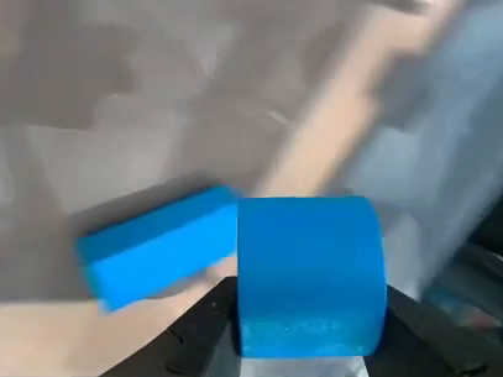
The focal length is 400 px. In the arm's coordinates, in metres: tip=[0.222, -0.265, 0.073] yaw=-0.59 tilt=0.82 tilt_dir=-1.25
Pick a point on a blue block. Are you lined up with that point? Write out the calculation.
Blue block: pixel (155, 249)
Going straight down, the gripper lands at: (189, 197)
Offset right in the picture ≈ -0.019 m
Offset up in the picture ≈ -0.007 m
Picture right, in the arm's axes = (cos(yaw), sin(yaw)) = (cos(-0.59), sin(-0.59)) = (0.831, -0.556)
Picture up, in the arm's axes = (-sin(yaw), cos(yaw)) = (0.556, 0.831)
Move = offset right × picture right + offset up × picture up = -0.019 × (0.831, -0.556) + (-0.007) × (0.556, 0.831) = (-0.020, 0.005) m
Target = tip + move = (0.222, -0.265) + (-0.020, 0.005) = (0.202, -0.260) m
Length of the move = √((-0.020)² + 0.005²) = 0.021 m
Lined up (within 0.02 m)? 0.021 ≥ 0.02, so no
